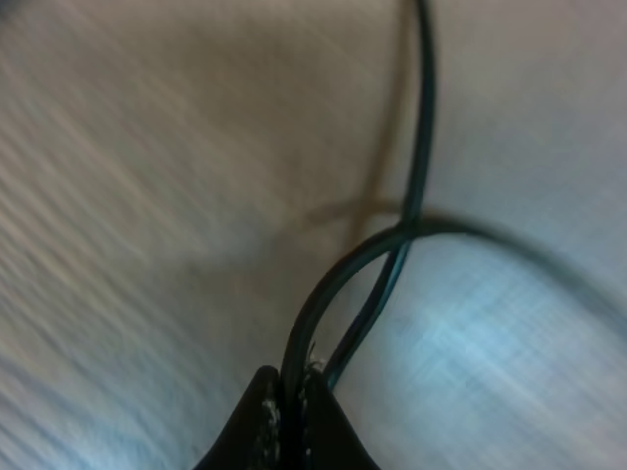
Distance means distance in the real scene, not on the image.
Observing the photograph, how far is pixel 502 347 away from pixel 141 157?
12.9 centimetres

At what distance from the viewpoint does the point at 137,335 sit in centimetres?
13.7

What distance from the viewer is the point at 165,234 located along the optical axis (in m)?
0.138

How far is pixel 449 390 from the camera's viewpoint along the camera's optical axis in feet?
0.452

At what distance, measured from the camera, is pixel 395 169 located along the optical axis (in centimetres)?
13.8

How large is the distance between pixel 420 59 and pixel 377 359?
3.73 inches

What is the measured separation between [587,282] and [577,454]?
0.054 meters

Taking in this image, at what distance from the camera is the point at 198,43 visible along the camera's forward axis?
138mm

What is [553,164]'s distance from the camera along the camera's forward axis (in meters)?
0.139

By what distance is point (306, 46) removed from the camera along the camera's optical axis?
13.8 cm

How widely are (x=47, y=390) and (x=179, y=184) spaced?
0.079 metres

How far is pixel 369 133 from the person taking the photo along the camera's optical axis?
0.138m

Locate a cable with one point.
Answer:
(424, 101)

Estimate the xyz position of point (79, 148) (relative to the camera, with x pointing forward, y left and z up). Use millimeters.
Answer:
(137, 76, 28)

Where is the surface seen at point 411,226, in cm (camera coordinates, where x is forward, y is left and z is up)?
(13.8, -3.0, 0.3)
